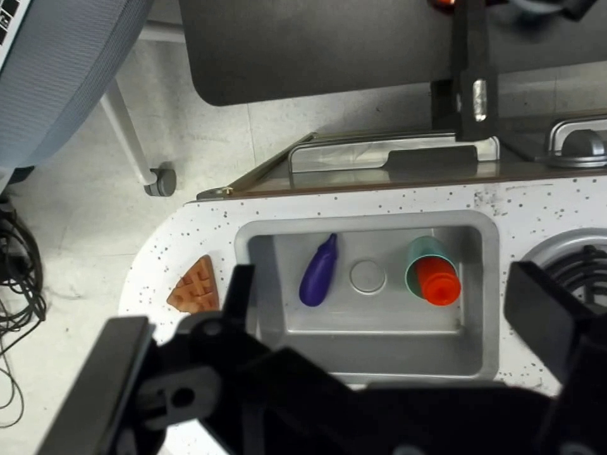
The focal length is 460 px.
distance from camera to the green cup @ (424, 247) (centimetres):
46.9
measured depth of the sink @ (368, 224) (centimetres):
43.9
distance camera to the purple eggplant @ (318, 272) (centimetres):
52.5
